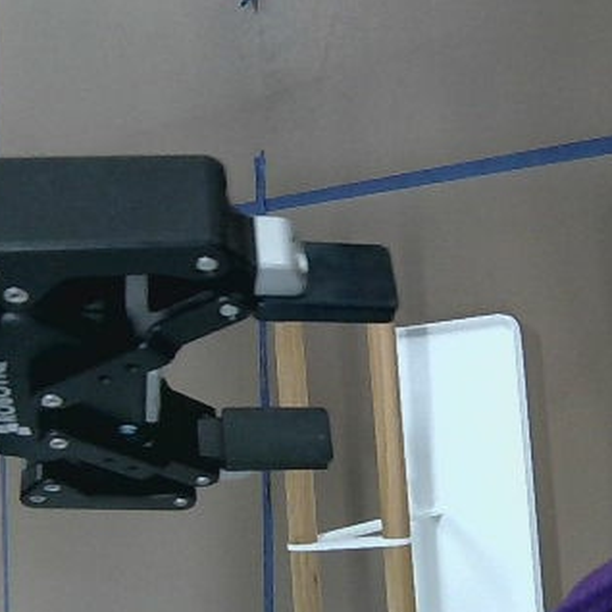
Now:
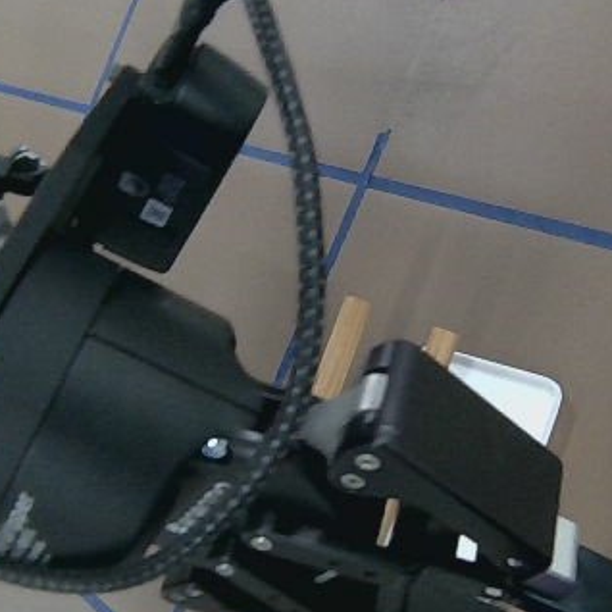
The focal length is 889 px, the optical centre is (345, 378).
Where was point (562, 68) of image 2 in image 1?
[388, 25]
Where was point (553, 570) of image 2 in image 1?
moved
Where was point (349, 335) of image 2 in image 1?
[294, 361]
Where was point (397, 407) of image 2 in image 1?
moved
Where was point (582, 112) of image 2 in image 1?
[422, 58]
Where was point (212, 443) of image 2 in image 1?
moved
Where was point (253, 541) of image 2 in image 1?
moved
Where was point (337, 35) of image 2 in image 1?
[180, 86]
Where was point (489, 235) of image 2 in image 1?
[391, 207]
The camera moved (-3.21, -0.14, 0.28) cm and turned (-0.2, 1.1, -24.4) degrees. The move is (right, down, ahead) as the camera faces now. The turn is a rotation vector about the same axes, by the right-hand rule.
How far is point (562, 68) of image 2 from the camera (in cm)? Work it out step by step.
Match in image 1: (388, 25)
Lens distortion: small
Corrected for the turn = (388, 25) rotated by (0.2, -1.1, 24.4) degrees = (514, 68)
Disparity in x = 514 - 562 = -48 px
Pixels from centre = 514 - 345 = 169 px
Depth = (focal length * move right - pixels from centre * move ahead) / disparity = (889 * (-3.21) - 169 * 0.28) / (-48) = (-2853.69 - 47.32) / (-48) = -2901.01 / (-48) = 60.4 cm
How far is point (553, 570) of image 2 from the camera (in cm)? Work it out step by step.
Match in image 1: it moved, so can't triangulate
Depth by eye: about 24.7 cm
